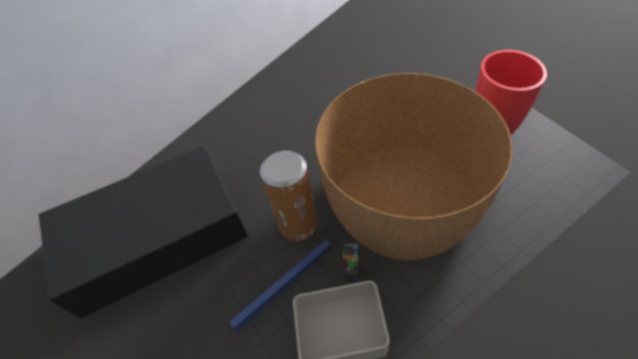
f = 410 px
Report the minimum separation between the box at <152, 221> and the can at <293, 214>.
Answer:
4.4 centimetres
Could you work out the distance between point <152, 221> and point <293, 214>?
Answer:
17.8 centimetres
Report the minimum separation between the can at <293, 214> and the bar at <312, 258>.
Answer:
2.4 centimetres
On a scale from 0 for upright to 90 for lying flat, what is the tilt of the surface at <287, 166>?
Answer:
90 deg
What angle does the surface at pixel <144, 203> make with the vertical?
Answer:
90 deg
